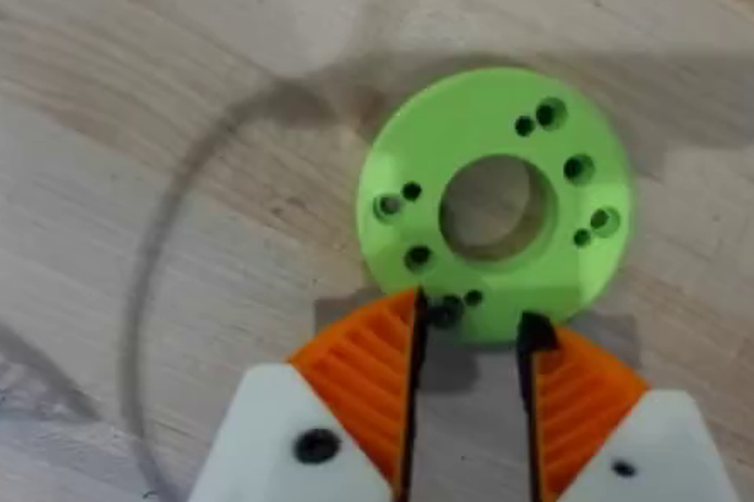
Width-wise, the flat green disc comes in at 8.5 centimeters.
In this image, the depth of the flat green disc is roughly 18.8 centimeters.
